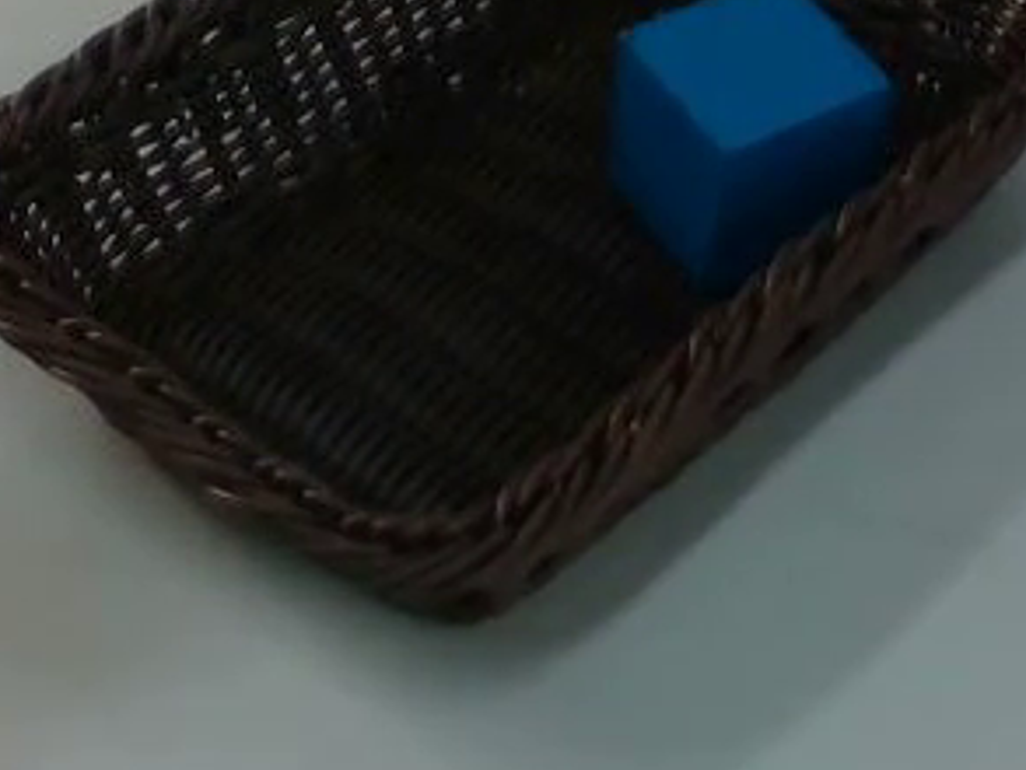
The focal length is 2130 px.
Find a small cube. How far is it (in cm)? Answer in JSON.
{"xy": [747, 99], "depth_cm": 51.7}
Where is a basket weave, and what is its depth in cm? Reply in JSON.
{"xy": [306, 218], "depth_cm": 58.0}
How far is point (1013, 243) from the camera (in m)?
0.572
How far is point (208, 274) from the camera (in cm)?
56.5
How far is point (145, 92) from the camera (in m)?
0.543
